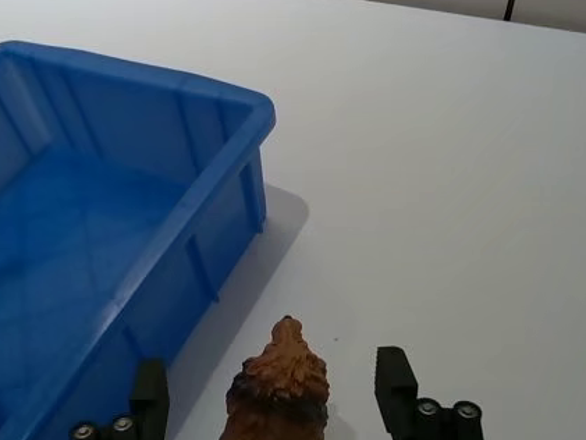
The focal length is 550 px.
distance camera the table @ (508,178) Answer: Approximately 30.3 cm.
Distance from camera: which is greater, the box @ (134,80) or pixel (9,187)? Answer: Pixel (9,187).
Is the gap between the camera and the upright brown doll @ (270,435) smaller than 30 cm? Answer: Yes.
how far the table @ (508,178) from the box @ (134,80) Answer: Approximately 20.2 cm.
